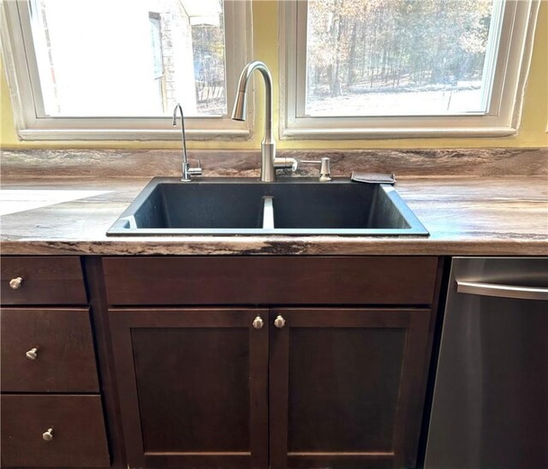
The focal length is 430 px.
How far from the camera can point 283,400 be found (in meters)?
1.21

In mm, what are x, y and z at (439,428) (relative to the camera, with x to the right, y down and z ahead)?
(466, 546, 1215)

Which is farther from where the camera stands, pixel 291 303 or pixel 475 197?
pixel 475 197

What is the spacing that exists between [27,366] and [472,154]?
1609 mm

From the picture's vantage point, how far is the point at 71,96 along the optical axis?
1.64 meters

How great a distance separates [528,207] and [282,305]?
79 cm

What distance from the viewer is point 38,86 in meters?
1.60

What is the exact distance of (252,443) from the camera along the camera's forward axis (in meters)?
1.26

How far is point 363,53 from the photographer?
1.56m

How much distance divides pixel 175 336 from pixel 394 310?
57 cm

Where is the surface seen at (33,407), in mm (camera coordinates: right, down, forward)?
(-675, 487, 1213)

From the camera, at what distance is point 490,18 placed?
4.98 feet

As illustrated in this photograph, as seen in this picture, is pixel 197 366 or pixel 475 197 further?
pixel 475 197

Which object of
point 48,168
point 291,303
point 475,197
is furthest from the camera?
point 48,168

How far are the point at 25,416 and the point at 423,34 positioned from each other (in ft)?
5.79

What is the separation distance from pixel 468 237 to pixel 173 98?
3.79ft

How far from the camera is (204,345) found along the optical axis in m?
1.15

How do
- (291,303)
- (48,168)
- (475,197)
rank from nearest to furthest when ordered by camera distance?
(291,303)
(475,197)
(48,168)

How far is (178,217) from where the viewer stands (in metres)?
1.55

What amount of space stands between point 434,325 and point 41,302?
1021mm

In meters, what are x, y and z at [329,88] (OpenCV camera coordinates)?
(0.21, -0.54, 1.61)

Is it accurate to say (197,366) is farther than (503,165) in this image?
No

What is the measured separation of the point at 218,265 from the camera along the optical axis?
1064 millimetres
